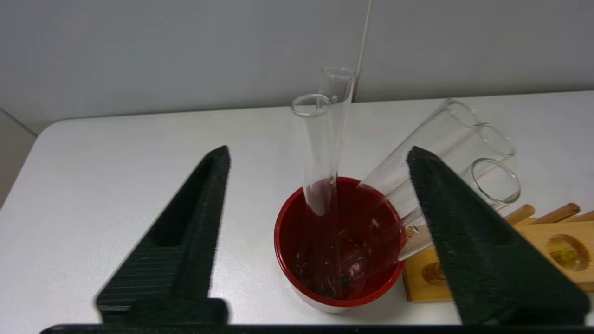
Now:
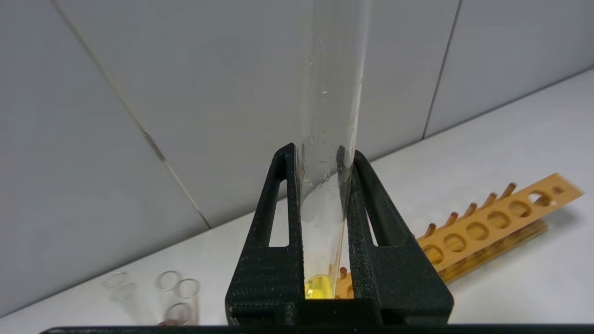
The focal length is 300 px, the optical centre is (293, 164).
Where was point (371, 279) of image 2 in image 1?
on the gripper
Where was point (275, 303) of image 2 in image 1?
on the gripper
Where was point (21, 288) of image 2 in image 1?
[123, 93]
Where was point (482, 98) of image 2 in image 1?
out of view
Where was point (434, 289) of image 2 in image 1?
on the gripper
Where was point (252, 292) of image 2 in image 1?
on the gripper
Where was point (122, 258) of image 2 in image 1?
[237, 100]
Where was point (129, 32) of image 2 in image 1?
out of view
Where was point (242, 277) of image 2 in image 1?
on the gripper
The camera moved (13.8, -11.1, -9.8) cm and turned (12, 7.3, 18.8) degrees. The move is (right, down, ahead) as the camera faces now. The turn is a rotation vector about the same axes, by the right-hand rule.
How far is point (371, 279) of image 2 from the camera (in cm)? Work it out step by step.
In image 1: it moves with the camera, so can't triangulate
Depth ≈ 7.2 cm
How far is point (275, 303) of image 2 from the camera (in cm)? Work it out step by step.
In image 1: it moves with the camera, so can't triangulate
Depth ≈ 6.7 cm
